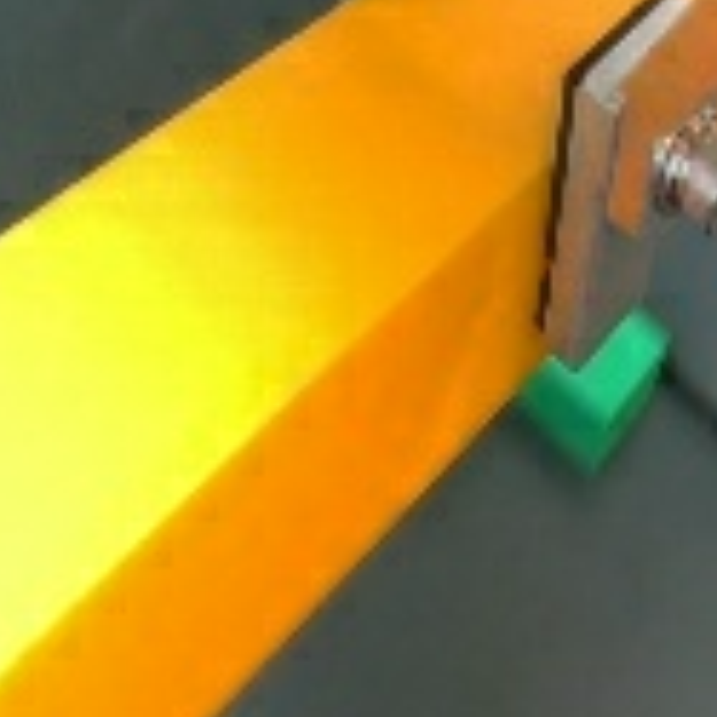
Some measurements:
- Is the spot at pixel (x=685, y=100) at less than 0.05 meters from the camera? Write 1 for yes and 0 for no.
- 0
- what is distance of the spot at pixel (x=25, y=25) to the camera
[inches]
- About 15.4 inches.
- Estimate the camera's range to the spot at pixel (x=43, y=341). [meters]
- About 0.111 meters.
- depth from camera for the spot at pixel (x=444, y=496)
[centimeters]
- About 37.7 centimeters.
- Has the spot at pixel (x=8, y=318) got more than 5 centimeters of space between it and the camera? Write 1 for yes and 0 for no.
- 1
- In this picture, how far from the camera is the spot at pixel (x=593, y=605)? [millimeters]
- About 353 millimeters.
